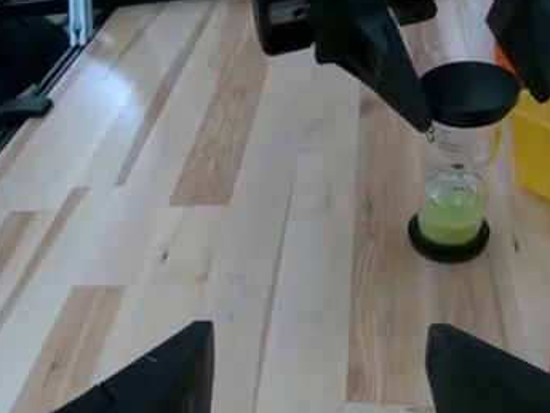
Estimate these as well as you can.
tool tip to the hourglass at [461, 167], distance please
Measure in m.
Approximately 0.183 m.
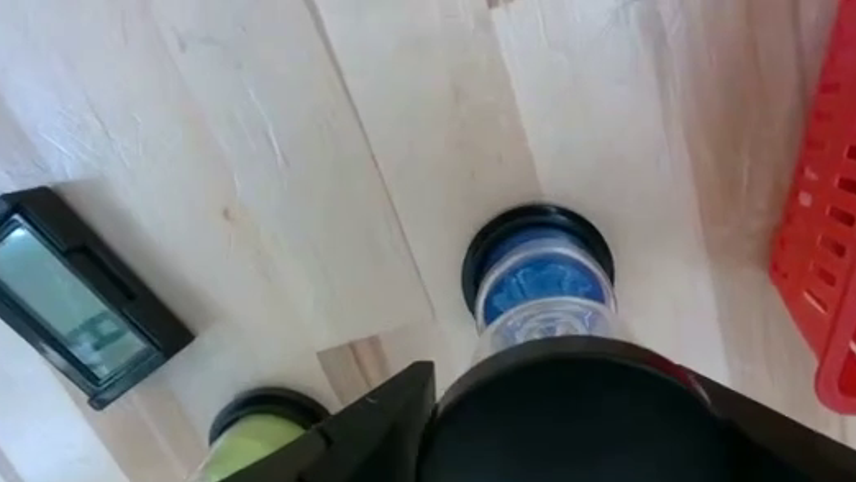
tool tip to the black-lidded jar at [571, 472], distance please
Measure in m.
Approximately 0.037 m.
